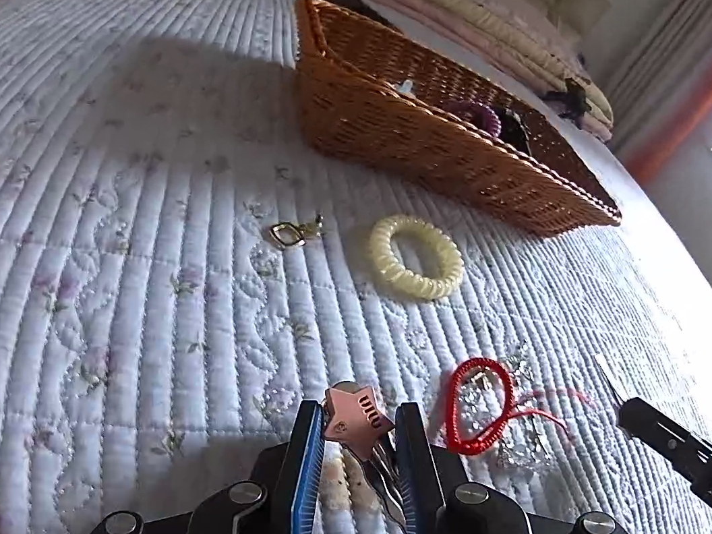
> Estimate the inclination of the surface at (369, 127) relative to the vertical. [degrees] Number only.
29
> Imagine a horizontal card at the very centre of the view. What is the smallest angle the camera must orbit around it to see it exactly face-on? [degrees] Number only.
51
